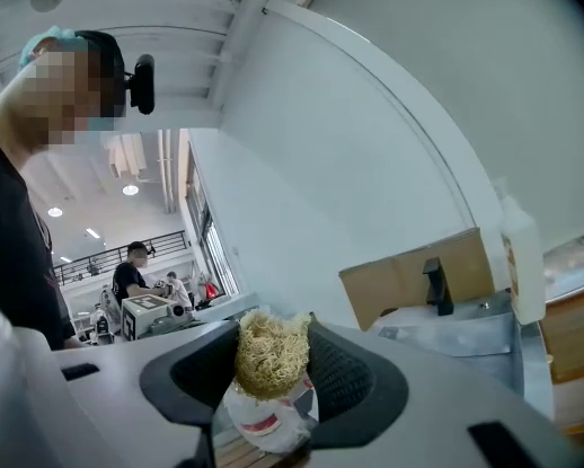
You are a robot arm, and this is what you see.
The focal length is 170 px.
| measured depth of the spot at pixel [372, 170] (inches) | 24.5 |
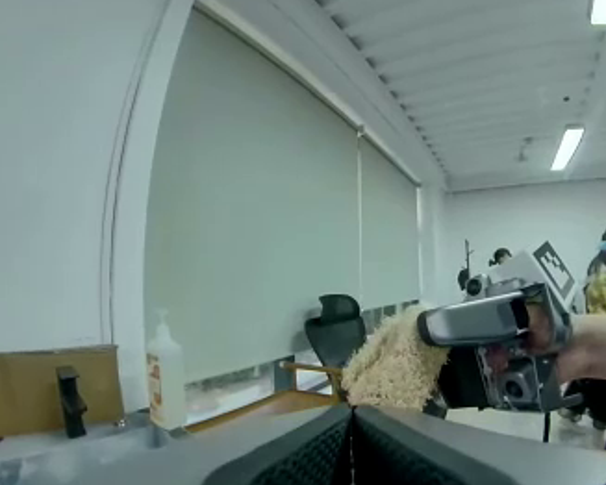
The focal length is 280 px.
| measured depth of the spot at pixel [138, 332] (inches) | 30.1 |
